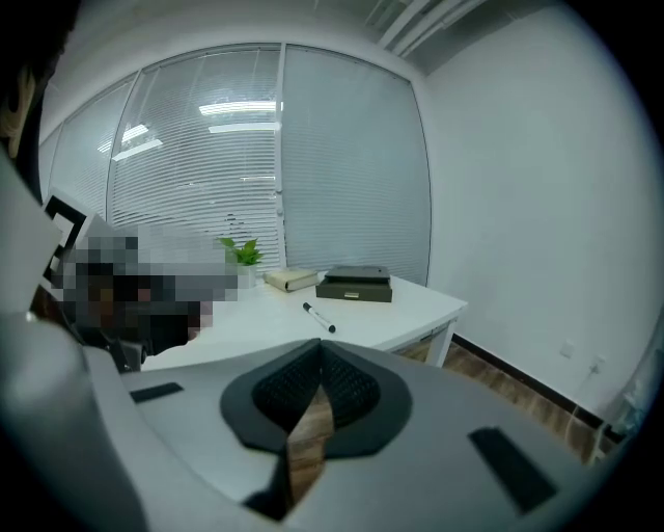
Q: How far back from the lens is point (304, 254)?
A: Roughly 0.808 meters.
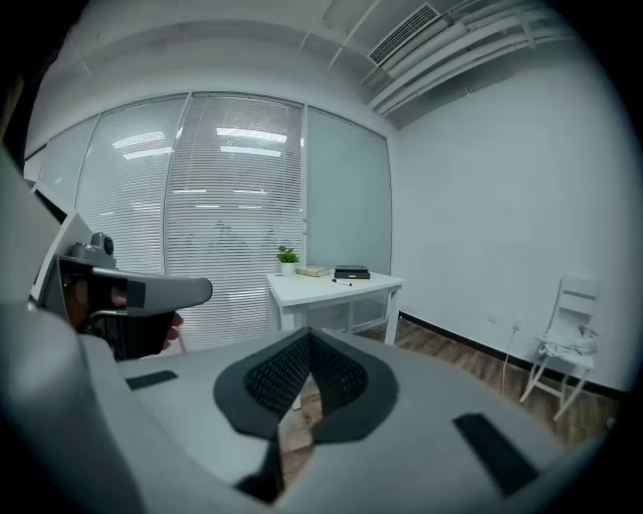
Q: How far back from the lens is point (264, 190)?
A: Roughly 1.060 meters.
